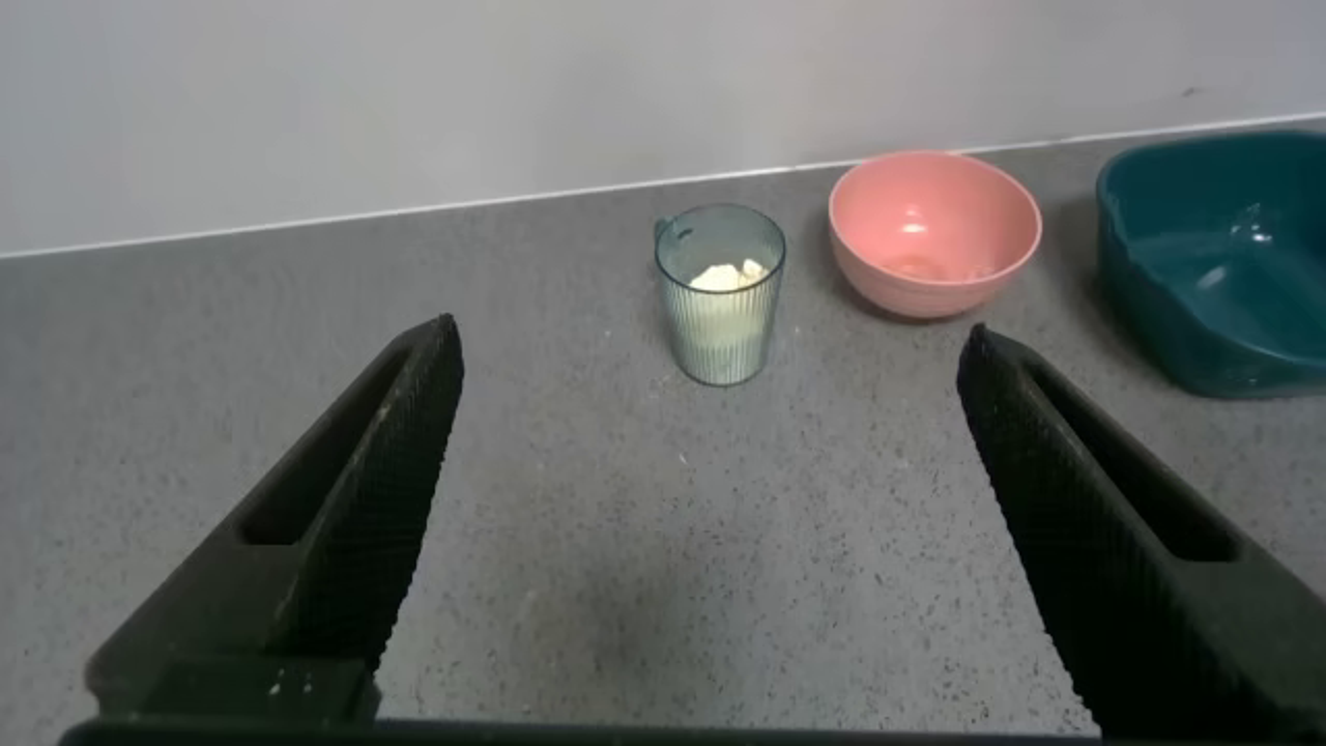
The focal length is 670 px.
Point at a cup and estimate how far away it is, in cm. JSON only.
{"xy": [722, 295], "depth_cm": 40.7}
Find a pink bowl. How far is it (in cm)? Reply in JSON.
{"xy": [935, 231], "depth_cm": 53.7}
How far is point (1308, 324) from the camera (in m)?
0.469
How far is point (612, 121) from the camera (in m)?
0.605
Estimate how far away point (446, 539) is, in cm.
44.2
